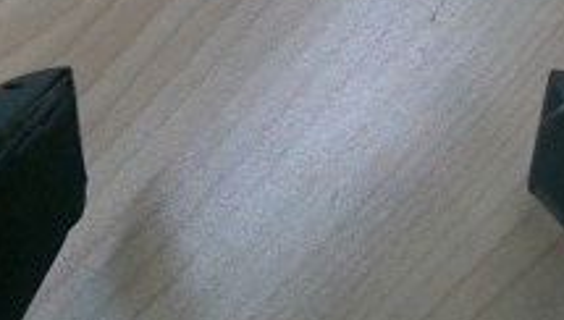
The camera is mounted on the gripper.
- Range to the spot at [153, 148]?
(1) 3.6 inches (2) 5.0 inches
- (2) 5.0 inches
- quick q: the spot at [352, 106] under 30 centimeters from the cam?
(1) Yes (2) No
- (1) Yes
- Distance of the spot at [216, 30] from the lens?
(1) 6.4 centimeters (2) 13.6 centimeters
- (2) 13.6 centimeters
